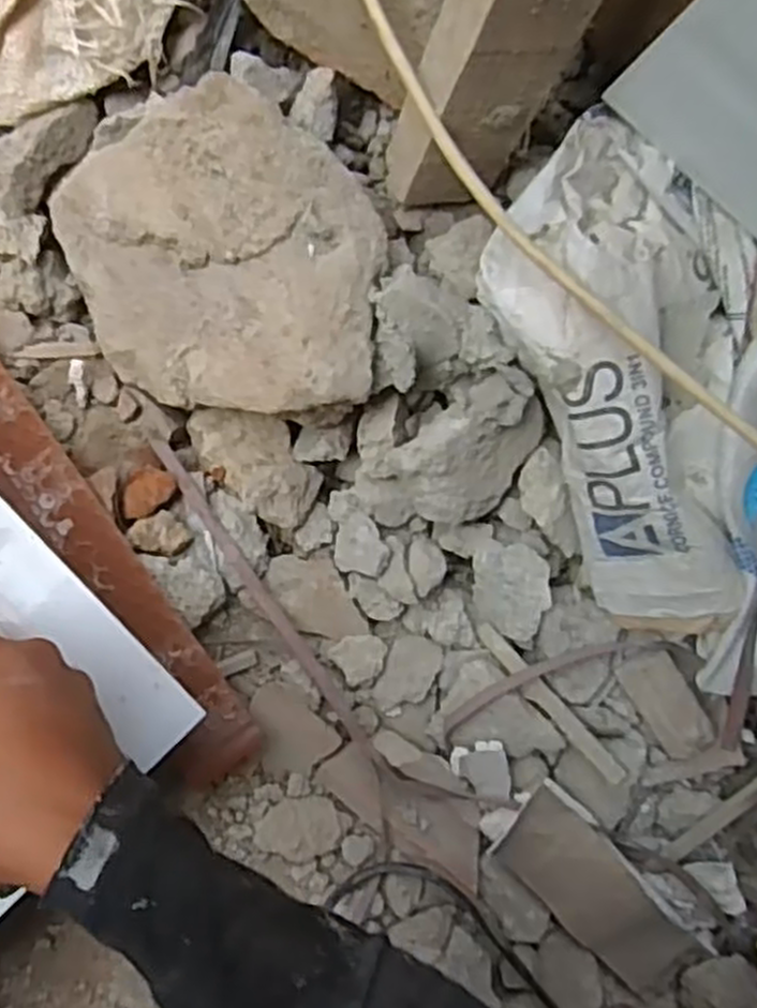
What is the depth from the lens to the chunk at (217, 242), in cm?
49.6
